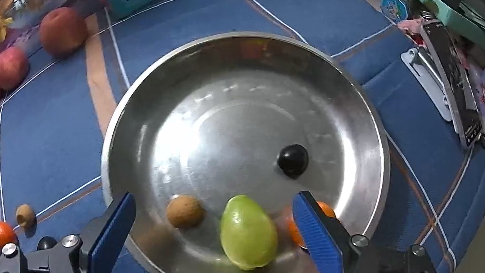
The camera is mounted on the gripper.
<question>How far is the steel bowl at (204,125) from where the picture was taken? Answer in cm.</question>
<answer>~21 cm.</answer>
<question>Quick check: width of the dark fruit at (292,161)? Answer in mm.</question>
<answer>~25 mm.</answer>
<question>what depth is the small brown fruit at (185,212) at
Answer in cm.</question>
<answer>~16 cm.</answer>
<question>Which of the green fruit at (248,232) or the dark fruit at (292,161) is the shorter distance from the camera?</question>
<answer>The green fruit.</answer>
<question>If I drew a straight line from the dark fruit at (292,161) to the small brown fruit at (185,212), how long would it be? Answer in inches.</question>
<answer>~3 in.</answer>
